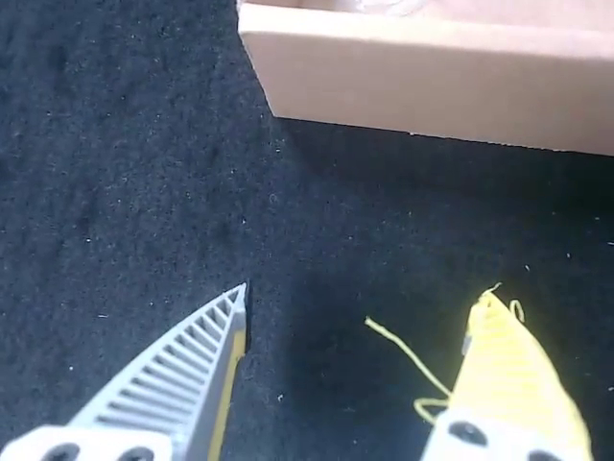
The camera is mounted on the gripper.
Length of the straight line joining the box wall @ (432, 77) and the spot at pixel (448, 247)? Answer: 2.4 inches
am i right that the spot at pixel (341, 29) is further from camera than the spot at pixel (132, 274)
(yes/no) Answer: no
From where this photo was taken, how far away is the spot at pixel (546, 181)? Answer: 6.2 inches
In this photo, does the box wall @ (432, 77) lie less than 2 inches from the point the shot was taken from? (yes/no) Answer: no
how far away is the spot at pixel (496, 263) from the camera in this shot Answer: 6.0 inches
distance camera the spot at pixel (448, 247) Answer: 6.2 inches
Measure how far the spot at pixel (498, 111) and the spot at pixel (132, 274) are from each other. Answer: 5.7 inches
